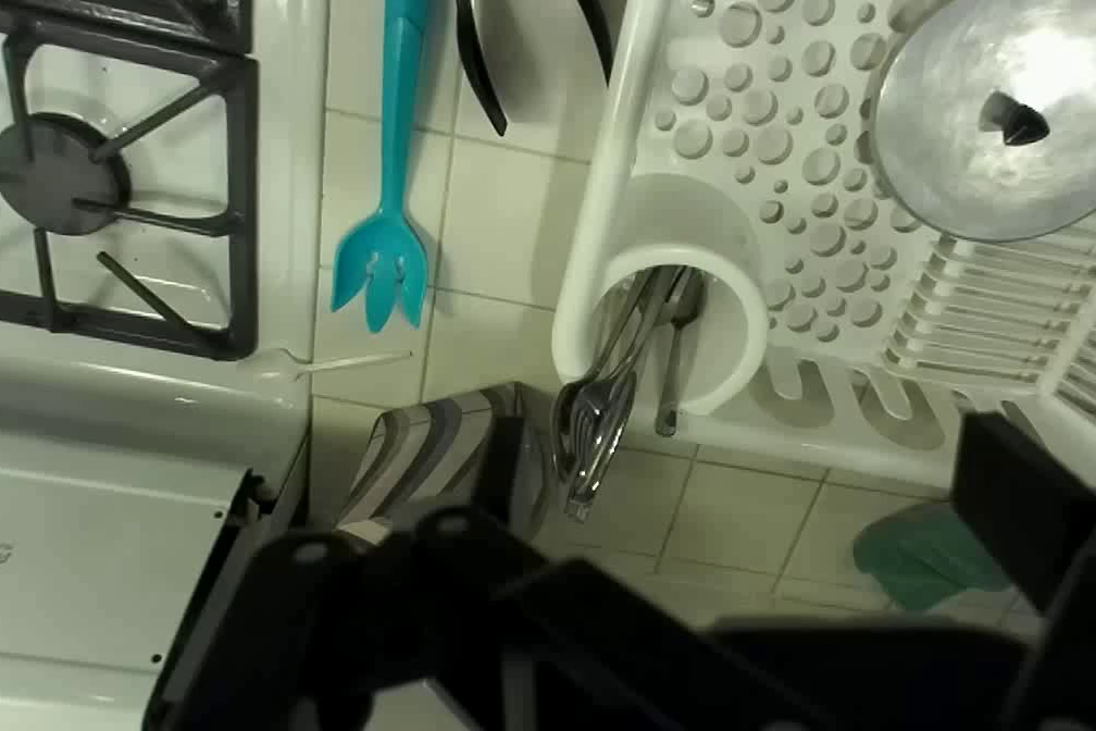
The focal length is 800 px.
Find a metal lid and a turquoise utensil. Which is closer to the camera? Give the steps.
Metal lid: pixel (1020, 103), depth ≈ 45.4 cm
Turquoise utensil: pixel (382, 259), depth ≈ 54.6 cm
Depths: 45.4 < 54.6
Closer: metal lid
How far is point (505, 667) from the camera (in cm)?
9.6
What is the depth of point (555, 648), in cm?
8.5
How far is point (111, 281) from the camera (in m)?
0.585
